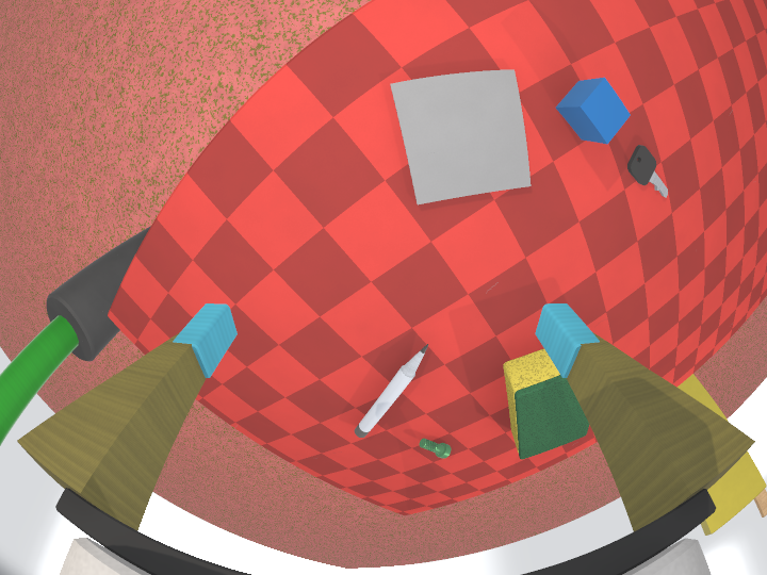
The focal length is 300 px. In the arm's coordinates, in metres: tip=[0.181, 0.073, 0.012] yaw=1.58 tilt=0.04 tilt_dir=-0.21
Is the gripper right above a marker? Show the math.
Marker: at (390, 394)
Going straight down, the gripper lands at: (387, 223)
Gap right in the picture ≈ 0.003 m
Gap up in the picture ≈ -0.127 m
Picture right, in the arm's axes = (cos(yaw), sin(yaw)) = (cos(1.58), sin(1.58)) = (-0.009, 1.000)
Picture up, in the arm's axes = (-sin(yaw), cos(yaw)) = (-1.000, -0.009)
Move = gap right × picture right + gap up × picture up = 0.003 × (-0.009, 1.000) + (-0.127) × (-1.000, -0.009) = (0.127, 0.004) m
Goal = tip + move = (0.181, 0.073) + (0.127, 0.004) = (0.308, 0.077) m
Distance to move = √(0.127² + 0.004²) = 0.127 m
Lined up (within 0.02 m)? 0.127 ≥ 0.02, so no
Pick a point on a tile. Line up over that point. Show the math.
Tile: at (462, 133)
Going straight down, the gripper lands at: (387, 223)
Gap right in the picture ≈ 0.037 m
Gap up in the picture ≈ 0.051 m
Picture right, in the arm's axes = (cos(yaw), sin(yaw)) = (cos(1.58), sin(1.58)) = (-0.009, 1.000)
Picture up, in the arm's axes = (-sin(yaw), cos(yaw)) = (-1.000, -0.009)
Move = gap right × picture right + gap up × picture up = 0.037 × (-0.009, 1.000) + 0.051 × (-1.000, -0.009) = (-0.051, 0.037) m
Goal = tip + move = (0.181, 0.073) + (-0.051, 0.037) = (0.130, 0.110) m
Distance to move = √((-0.051)² + 0.037²) = 0.063 m
Lined up before the move (within 0.02 m)? 0.063 ≥ 0.02, so no
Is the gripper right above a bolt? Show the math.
Bolt: at (437, 447)
Going straight down, the gripper lands at: (387, 223)
Gap right in the picture ≈ 0.049 m
Gap up in the picture ≈ -0.211 m
Picture right, in the arm's axes = (cos(yaw), sin(yaw)) = (cos(1.58), sin(1.58)) = (-0.009, 1.000)
Picture up, in the arm's axes = (-sin(yaw), cos(yaw)) = (-1.000, -0.009)
Move = gap right × picture right + gap up × picture up = 0.049 × (-0.009, 1.000) + (-0.211) × (-1.000, -0.009) = (0.211, 0.051) m
Goal = tip + move = (0.181, 0.073) + (0.211, 0.051) = (0.392, 0.124) m
Distance to move = √(0.211² + 0.051²) = 0.217 m
Lined up (within 0.02 m)? 0.217 ≥ 0.02, so no
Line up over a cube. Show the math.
Cube: at (593, 110)
Going straight down, the gripper lands at: (387, 223)
Gap right in the picture ≈ 0.101 m
Gap up in the picture ≈ 0.074 m
Picture right, in the arm's axes = (cos(yaw), sin(yaw)) = (cos(1.58), sin(1.58)) = (-0.009, 1.000)
Picture up, in the arm's axes = (-sin(yaw), cos(yaw)) = (-1.000, -0.009)
Move = gap right × picture right + gap up × picture up = 0.101 × (-0.009, 1.000) + 0.074 × (-1.000, -0.009) = (-0.075, 0.100) m
Goal = tip + move = (0.181, 0.073) + (-0.075, 0.100) = (0.106, 0.173) m
Distance to move = √((-0.075)² + 0.100²) = 0.125 m
Lined up before the move (within 0.02 m)? 0.125 ≥ 0.02, so no
